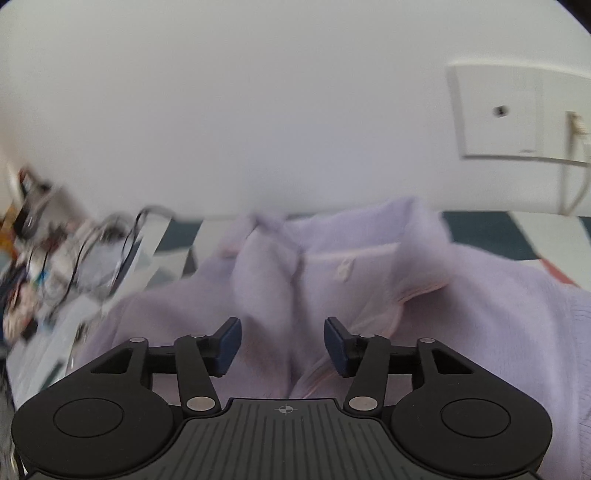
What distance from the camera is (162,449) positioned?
4.4 centimetres

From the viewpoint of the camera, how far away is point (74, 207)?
61.5cm

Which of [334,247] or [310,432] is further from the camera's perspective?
[334,247]

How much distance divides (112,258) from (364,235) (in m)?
0.475

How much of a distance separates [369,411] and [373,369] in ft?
0.058

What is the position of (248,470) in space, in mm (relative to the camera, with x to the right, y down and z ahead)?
(-8, 40, 42)

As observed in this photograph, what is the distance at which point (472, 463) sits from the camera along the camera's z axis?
3.6 cm

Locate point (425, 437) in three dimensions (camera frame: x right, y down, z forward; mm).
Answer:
(29, 38, 47)

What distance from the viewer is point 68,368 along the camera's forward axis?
0.300m

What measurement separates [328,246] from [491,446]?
234 mm

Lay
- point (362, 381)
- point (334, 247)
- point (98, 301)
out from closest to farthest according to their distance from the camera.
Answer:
point (362, 381) → point (334, 247) → point (98, 301)

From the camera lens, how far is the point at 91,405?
49 mm

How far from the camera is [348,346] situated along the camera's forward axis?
0.091m

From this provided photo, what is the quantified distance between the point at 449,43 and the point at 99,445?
10.80 inches

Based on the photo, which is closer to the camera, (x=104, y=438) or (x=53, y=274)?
(x=104, y=438)

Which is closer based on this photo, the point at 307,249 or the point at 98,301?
the point at 307,249

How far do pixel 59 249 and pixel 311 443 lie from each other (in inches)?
32.37

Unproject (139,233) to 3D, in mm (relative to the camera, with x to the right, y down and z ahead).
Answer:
(-276, -51, 464)

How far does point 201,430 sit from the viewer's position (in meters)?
0.051

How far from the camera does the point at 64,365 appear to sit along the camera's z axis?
12.14 inches

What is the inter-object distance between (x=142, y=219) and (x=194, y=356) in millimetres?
477

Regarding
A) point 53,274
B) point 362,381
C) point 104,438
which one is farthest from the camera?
point 53,274

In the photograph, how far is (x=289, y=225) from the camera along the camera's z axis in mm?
301
